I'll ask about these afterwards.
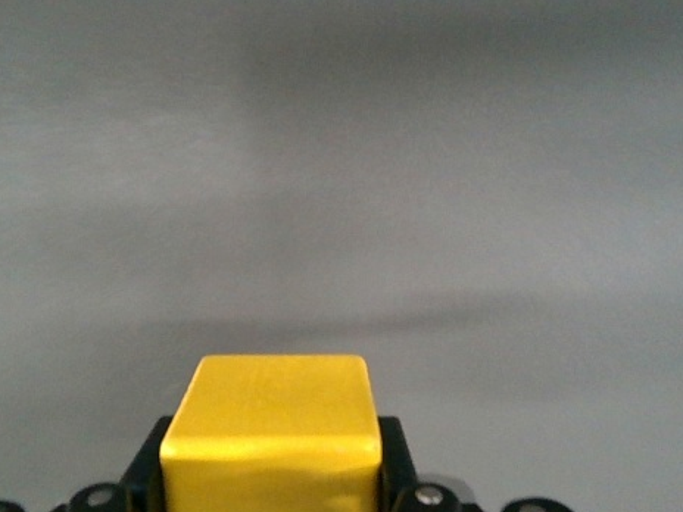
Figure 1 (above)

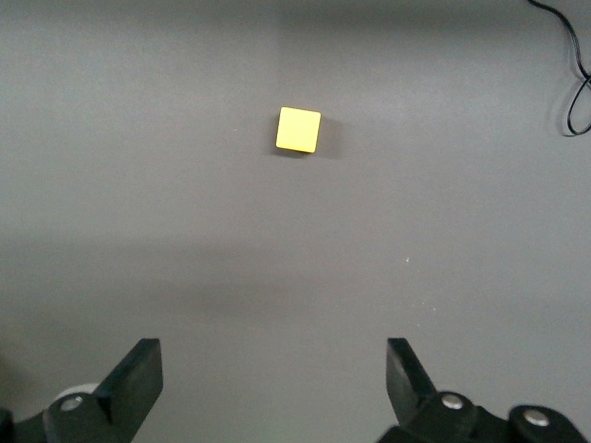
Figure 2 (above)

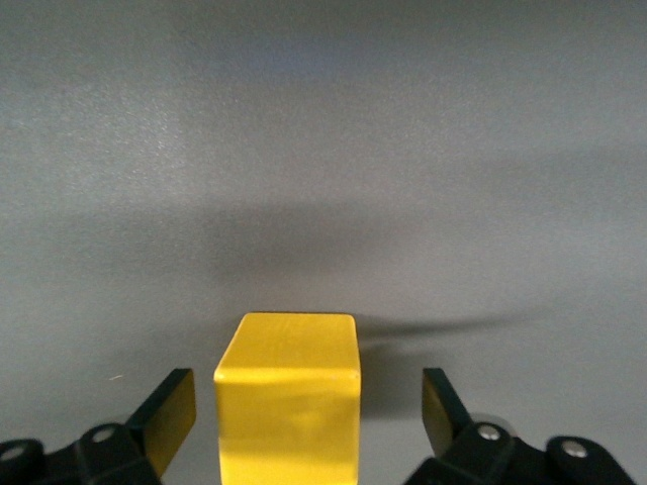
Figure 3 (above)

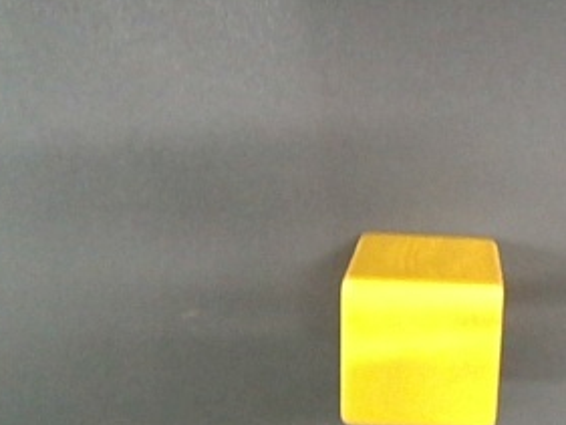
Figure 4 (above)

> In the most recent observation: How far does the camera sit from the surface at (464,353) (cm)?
23.2 cm
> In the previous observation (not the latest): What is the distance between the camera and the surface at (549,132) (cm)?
15.7 cm
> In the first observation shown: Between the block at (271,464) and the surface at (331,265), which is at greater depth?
the surface at (331,265)
